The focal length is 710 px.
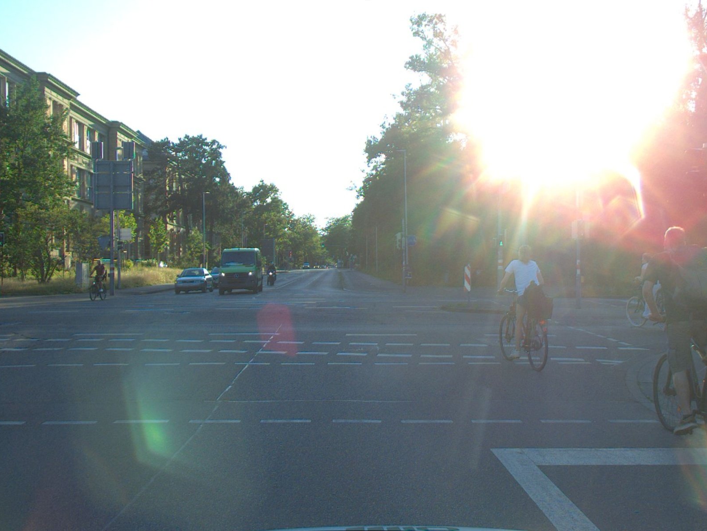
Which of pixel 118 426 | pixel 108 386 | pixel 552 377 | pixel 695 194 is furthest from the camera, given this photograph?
pixel 695 194

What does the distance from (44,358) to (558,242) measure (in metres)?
33.9

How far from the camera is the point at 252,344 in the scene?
1375 cm

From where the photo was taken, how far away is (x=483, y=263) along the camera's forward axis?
44008mm

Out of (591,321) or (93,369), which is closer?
(93,369)

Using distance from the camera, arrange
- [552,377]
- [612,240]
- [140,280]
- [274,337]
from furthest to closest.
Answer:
[140,280] → [612,240] → [274,337] → [552,377]

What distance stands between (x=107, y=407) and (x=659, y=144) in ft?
145

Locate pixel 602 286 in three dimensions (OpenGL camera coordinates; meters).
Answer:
(11.70, -0.91, -33.39)

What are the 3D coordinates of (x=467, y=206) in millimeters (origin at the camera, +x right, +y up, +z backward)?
(7139, 3488, -44517)

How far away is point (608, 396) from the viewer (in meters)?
8.28

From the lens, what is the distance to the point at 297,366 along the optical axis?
1077 centimetres

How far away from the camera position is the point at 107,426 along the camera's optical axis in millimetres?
6795

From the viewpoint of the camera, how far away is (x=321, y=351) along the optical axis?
40.9ft

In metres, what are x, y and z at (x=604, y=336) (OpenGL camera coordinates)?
(5.25, -1.40, -14.83)

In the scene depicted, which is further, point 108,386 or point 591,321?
point 591,321

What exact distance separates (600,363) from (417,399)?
403 centimetres

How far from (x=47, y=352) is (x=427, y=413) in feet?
27.0

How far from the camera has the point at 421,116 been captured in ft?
161

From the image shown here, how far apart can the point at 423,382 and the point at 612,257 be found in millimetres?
34825

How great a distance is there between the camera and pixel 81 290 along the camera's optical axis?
4015 centimetres

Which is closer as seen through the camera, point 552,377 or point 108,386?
point 108,386

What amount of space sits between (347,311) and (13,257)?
2919cm

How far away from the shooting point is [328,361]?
11.3 meters
